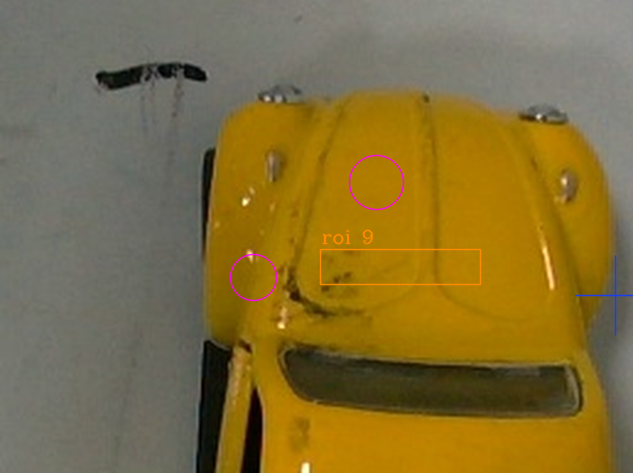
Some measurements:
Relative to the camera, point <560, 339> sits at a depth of 10.5 cm.
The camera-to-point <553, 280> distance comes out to 10.7 cm.
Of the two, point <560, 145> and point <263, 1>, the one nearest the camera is point <560, 145>.
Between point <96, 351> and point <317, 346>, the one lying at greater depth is point <96, 351>.
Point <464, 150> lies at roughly 11.1 cm from the camera.
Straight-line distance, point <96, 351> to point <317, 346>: 4.3 cm.
